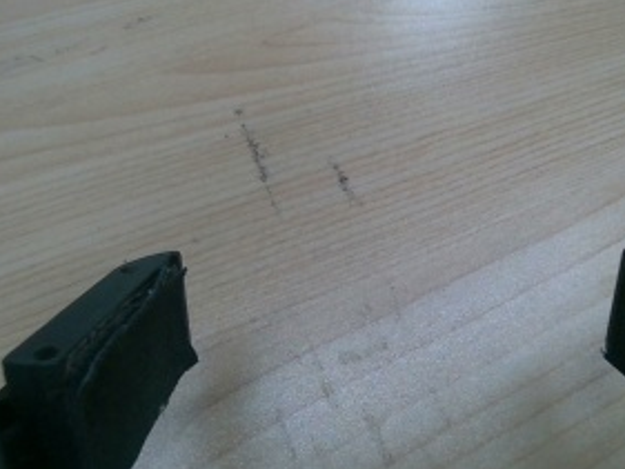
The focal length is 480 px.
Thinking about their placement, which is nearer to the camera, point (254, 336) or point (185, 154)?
point (254, 336)

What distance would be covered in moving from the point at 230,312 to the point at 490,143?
0.303 feet

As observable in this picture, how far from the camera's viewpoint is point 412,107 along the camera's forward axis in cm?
15.4

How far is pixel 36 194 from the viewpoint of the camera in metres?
0.146

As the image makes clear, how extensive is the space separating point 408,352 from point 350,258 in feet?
0.096

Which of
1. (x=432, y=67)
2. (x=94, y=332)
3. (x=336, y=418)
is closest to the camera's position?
(x=94, y=332)

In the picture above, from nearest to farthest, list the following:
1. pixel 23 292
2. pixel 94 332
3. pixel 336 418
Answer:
pixel 94 332 → pixel 336 418 → pixel 23 292

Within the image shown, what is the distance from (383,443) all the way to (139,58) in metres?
0.145

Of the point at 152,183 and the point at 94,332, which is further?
the point at 152,183

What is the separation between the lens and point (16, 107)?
0.533ft

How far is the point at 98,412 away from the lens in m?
0.066

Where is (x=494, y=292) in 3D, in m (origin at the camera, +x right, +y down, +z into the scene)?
(0.048, 0.015, 0.123)

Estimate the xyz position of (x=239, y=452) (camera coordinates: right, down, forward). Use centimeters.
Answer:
(-1.6, 4.9, 10.9)

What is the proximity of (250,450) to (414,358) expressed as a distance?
0.144 feet

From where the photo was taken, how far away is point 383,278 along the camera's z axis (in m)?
0.127

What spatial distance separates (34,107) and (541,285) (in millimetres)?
164

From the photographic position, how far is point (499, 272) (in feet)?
0.413

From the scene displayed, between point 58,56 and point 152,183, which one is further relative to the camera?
point 58,56

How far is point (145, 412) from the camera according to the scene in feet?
0.255

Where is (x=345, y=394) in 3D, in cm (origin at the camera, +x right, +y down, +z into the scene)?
(0.8, 3.8, 11.4)

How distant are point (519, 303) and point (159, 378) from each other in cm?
8.9

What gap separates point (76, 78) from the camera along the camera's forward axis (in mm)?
167

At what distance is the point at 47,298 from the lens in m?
0.130
